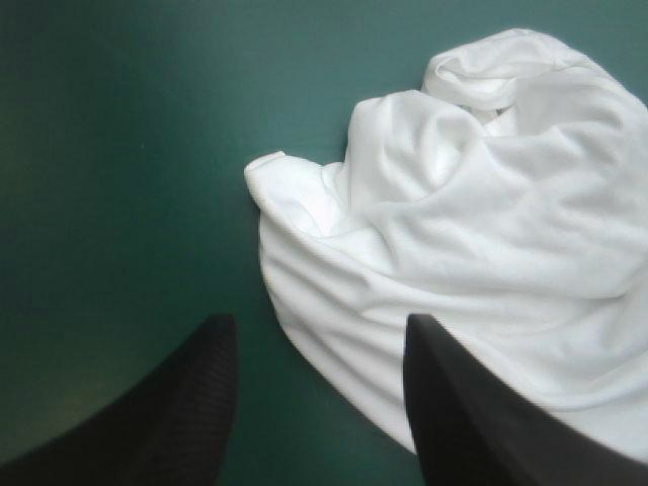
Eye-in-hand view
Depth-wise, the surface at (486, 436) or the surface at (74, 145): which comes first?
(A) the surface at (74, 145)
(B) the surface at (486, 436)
(B)
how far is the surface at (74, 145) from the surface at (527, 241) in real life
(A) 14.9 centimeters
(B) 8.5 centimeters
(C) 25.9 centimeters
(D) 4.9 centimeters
(C)
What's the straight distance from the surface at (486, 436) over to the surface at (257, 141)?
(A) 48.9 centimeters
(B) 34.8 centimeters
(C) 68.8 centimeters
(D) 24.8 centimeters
(D)
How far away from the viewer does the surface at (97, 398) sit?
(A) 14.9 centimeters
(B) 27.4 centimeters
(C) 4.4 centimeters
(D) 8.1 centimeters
(B)
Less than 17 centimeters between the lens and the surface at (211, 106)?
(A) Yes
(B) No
(B)
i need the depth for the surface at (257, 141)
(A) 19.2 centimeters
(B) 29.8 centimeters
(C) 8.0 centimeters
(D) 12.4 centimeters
(B)
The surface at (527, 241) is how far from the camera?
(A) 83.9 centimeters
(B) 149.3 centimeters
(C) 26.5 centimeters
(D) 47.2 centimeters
(C)
